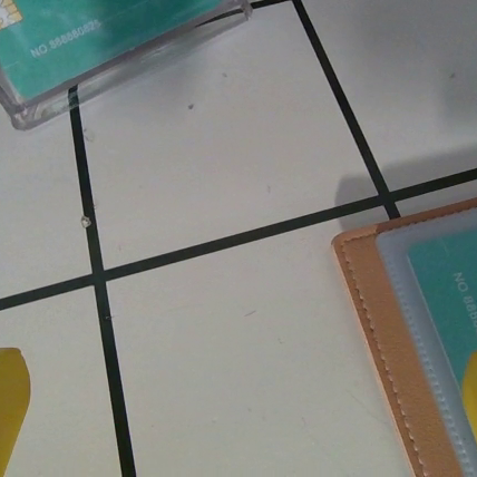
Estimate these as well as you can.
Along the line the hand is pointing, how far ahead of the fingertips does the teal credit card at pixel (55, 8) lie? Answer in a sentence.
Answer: Along the tool axis, the teal credit card at pixel (55, 8) sits beyond the tool tip by 0.10 metres.
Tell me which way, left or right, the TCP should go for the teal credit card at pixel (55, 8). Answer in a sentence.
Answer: The teal credit card at pixel (55, 8) lies to the gripper's left.
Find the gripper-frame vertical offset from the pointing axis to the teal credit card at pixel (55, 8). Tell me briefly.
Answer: The gripper should go 0.07 metres up.
